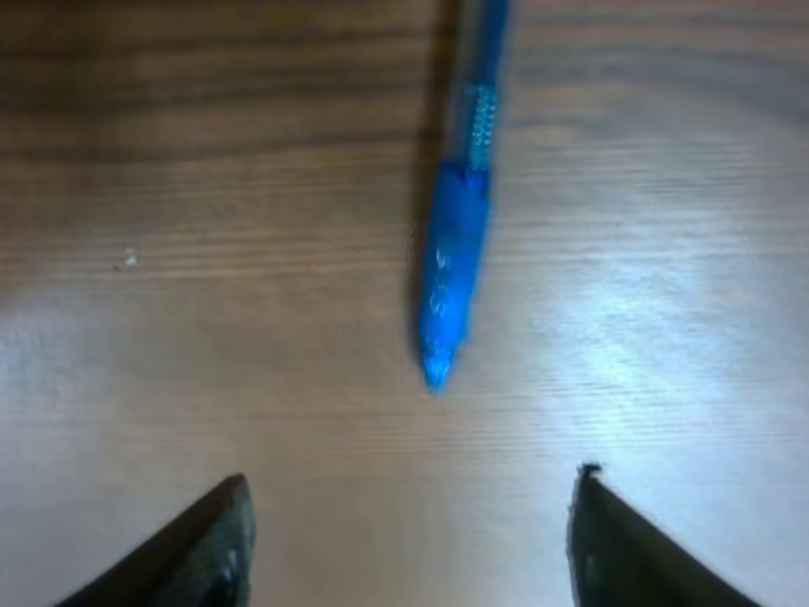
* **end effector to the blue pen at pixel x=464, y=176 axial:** 4 centimeters
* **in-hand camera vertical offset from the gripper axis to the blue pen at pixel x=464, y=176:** 5 centimeters up
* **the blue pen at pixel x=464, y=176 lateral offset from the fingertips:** 1 centimeter right
